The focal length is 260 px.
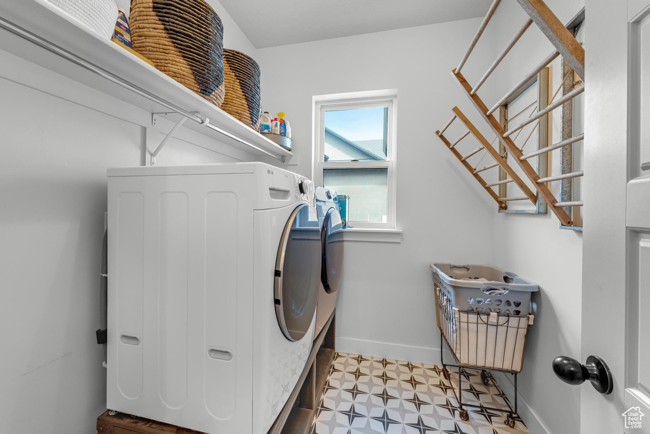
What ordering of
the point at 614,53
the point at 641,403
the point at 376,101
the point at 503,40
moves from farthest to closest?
the point at 376,101 > the point at 503,40 > the point at 614,53 > the point at 641,403

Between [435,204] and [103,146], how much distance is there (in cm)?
198

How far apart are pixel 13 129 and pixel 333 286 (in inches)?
58.5

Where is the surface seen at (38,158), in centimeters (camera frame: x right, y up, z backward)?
(-89, 18, -81)

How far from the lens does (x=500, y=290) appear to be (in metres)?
1.40

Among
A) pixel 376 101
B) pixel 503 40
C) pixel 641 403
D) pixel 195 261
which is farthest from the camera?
pixel 376 101

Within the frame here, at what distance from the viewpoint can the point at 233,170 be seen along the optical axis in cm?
80

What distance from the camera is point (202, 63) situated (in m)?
1.03

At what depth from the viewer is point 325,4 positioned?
5.84 feet

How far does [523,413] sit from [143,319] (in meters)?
1.96

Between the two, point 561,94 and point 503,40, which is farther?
point 503,40

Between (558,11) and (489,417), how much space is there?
82.2 inches

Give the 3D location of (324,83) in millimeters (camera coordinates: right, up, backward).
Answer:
(-3, 1114, -2176)

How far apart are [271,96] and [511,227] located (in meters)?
2.10

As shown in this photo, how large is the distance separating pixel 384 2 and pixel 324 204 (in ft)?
4.83

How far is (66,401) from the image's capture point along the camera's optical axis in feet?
2.91

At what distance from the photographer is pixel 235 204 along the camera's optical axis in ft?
2.62

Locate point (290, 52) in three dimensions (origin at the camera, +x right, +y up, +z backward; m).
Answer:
(-0.30, 1.41, -2.23)

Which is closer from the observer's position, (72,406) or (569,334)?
(72,406)

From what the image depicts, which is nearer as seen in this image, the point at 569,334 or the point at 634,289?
the point at 634,289

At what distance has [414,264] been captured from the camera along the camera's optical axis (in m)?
2.03

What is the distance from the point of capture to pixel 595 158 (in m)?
0.50

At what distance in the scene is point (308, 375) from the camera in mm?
1452
